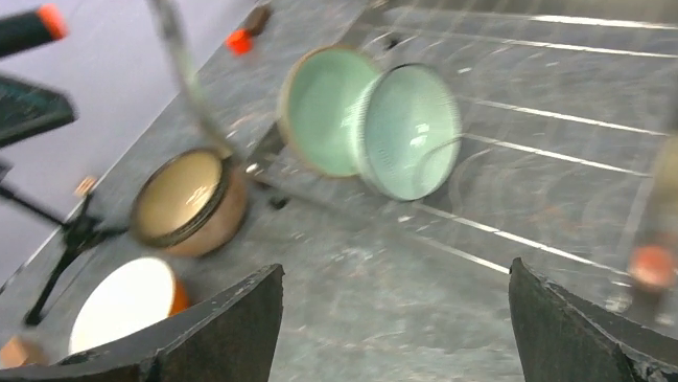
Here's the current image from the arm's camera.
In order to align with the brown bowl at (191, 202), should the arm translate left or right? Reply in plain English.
I'd say left.
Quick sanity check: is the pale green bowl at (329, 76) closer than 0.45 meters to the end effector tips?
Yes
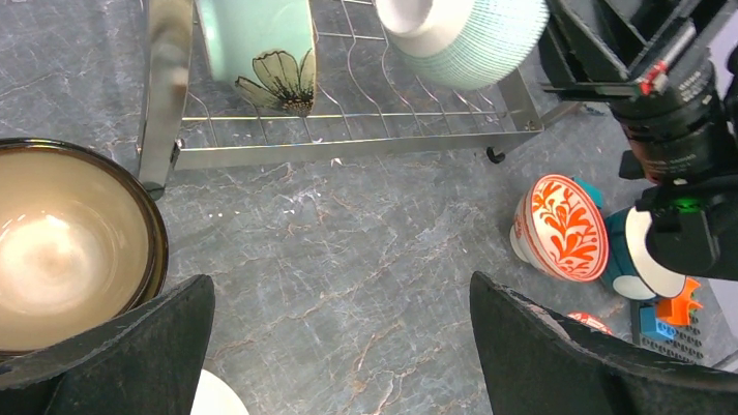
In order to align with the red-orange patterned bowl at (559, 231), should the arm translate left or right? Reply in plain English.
I'd say right.
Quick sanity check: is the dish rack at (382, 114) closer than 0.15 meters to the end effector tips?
No
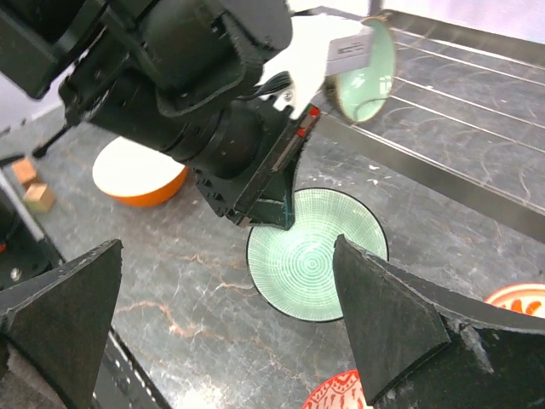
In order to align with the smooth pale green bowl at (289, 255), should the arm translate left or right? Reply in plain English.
I'd say right.
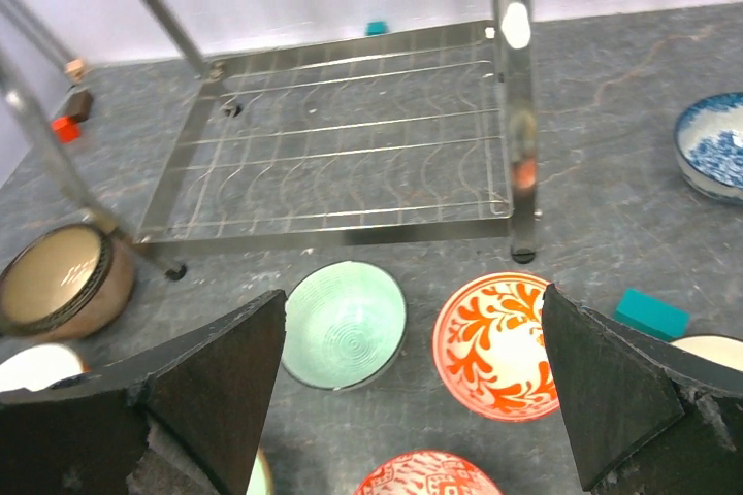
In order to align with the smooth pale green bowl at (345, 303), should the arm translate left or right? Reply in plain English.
I'd say left.
